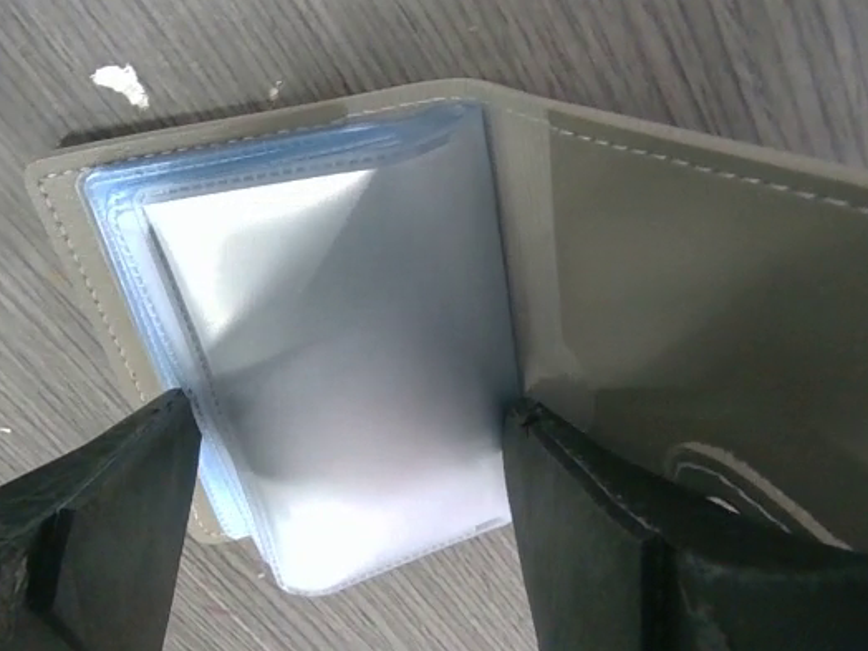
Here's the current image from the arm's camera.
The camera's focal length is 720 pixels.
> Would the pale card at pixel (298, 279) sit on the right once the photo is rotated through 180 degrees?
yes
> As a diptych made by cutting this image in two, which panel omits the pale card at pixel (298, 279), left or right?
right
